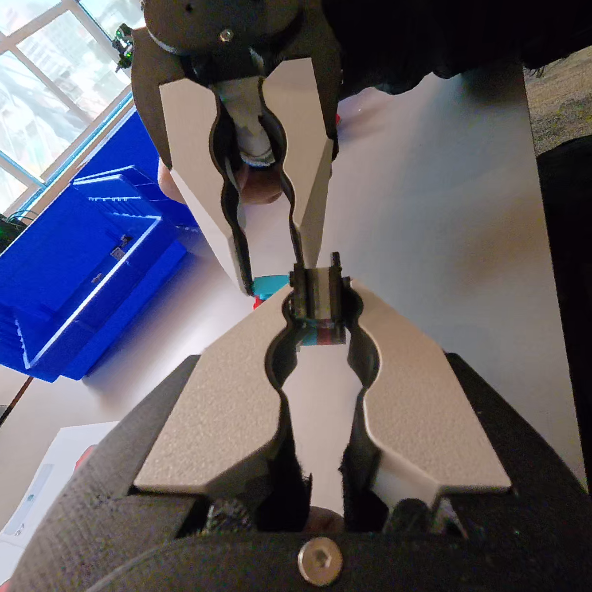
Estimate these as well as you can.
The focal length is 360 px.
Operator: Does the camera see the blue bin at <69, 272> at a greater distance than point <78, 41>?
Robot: no
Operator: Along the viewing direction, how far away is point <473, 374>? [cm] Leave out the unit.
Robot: 8.4
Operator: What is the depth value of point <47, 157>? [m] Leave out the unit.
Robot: 2.819
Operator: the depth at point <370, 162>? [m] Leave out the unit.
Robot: 0.332
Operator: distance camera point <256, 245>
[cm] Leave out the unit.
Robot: 36.3
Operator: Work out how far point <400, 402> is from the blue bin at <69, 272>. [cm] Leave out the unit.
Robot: 64.9
